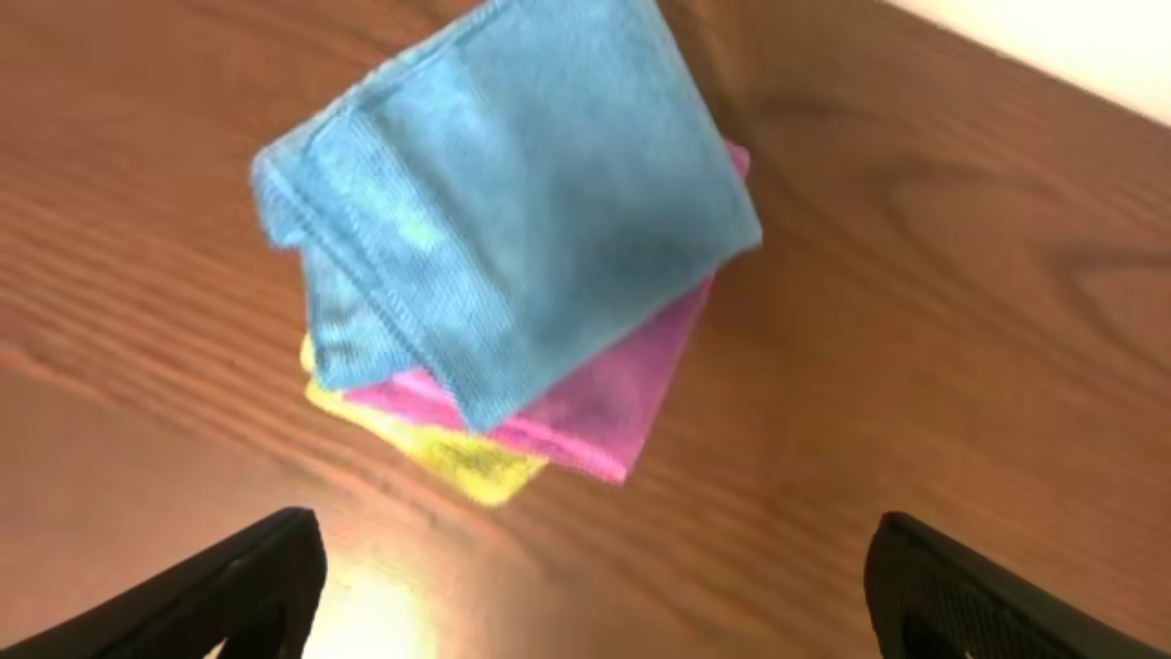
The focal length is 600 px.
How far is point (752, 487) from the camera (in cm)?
29.6
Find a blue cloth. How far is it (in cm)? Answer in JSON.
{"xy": [509, 198], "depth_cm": 20.9}
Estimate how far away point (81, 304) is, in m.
0.277
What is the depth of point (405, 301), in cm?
20.4
